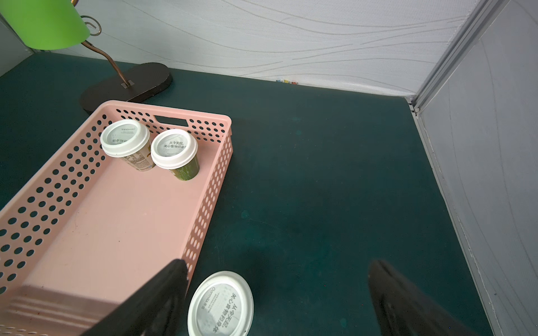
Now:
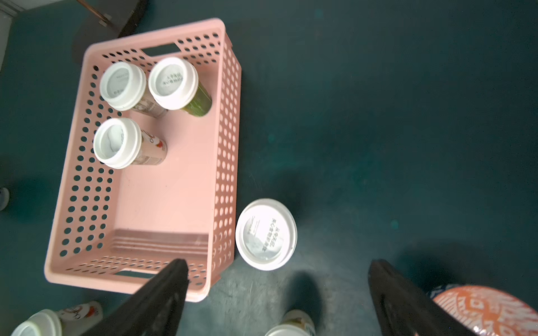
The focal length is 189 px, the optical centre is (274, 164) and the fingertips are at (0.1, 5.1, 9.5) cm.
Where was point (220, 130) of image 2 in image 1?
[204, 197]
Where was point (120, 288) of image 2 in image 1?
out of view
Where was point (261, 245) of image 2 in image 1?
[213, 324]
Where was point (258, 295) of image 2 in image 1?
out of view
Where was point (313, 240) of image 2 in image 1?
[264, 331]
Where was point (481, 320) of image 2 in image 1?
out of view
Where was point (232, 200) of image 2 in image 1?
[191, 269]
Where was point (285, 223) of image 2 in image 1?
[244, 302]
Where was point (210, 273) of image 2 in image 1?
out of view
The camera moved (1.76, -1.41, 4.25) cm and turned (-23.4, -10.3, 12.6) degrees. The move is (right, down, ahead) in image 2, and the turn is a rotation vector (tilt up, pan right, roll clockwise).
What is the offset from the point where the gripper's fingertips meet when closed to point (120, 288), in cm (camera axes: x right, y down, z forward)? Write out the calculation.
Match in image 1: out of view, so can't triangulate
Depth ~ 23.3 cm
Right of the camera ~ -19.2 cm
Down from the camera ~ 14.4 cm
Offset = (right, down, depth) - fingertips = (-19.2, 14.4, 23.3) - (0.1, 5.1, 9.5) = (-19.3, 9.3, 13.8) cm
If I closed now, would that point be between the fingertips? no
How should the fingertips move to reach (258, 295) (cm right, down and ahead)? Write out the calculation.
Match in image 1: out of view, so can't triangulate
Depth ~ 27.3 cm
Right of the camera ~ -2.3 cm
Down from the camera ~ 17.8 cm
Offset = (right, down, depth) - fingertips = (-2.3, 17.8, 27.3) - (0.1, 5.1, 9.5) = (-2.4, 12.7, 17.8) cm
If I closed now, would that point be between the fingertips? no
